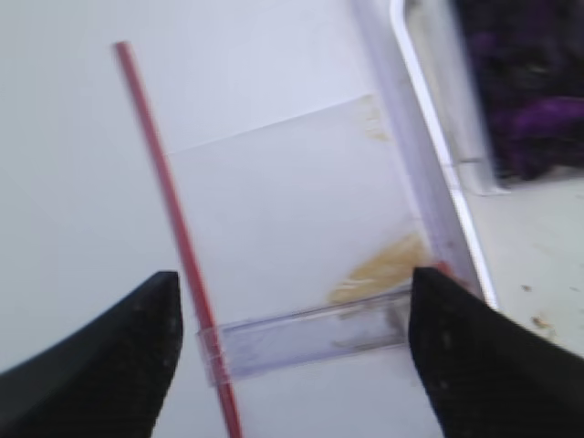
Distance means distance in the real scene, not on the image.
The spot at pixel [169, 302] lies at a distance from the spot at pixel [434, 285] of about 2.5 in.
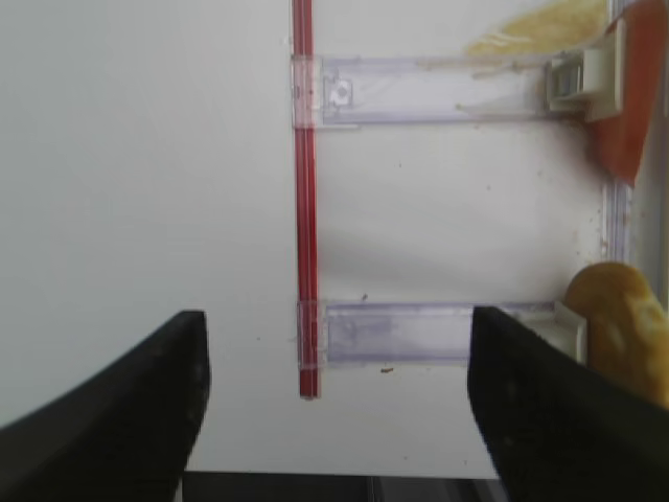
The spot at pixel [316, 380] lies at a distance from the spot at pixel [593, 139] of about 7.9 in.
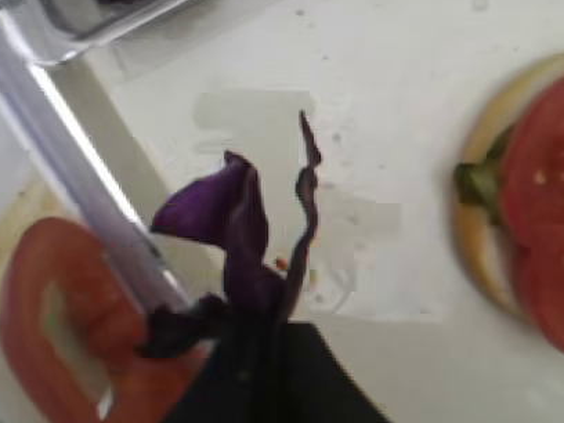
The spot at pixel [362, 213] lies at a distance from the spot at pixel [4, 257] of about 4.8 in.
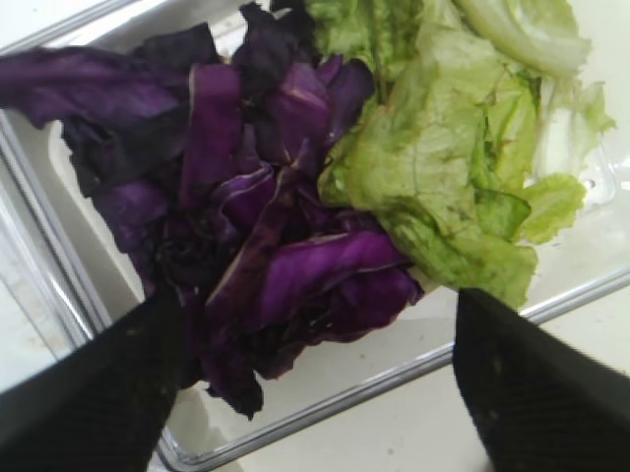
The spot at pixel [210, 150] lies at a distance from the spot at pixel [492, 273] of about 3.9 in.
